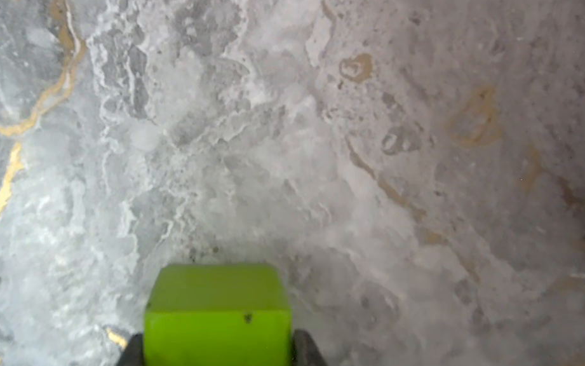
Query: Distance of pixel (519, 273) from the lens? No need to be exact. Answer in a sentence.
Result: Pixel (519, 273) sits about 5 inches away.
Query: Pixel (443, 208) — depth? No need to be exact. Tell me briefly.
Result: About 5 inches from the camera.
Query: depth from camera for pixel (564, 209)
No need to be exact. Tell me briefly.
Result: Close to 5 inches.
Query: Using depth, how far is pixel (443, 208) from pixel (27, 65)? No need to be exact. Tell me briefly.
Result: ~5 inches
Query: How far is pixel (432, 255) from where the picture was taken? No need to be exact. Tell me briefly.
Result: Roughly 5 inches.
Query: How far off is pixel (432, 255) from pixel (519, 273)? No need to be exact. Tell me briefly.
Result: roughly 1 inch
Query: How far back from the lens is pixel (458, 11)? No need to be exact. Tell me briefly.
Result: 5 inches from the camera.
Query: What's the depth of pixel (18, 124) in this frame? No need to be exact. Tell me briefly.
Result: 4 inches from the camera.
